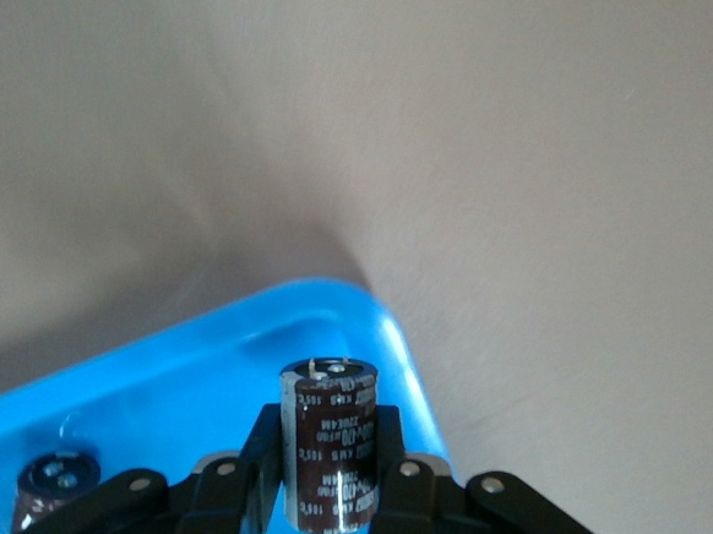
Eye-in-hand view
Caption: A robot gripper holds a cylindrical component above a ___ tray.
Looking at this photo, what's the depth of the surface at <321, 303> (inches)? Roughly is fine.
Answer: 7
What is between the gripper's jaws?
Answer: a brown capacitor
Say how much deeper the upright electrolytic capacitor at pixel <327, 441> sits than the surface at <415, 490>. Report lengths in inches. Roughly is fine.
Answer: 1
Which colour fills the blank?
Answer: blue
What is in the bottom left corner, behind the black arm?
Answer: a capacitor
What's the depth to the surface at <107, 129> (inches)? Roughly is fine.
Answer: 7
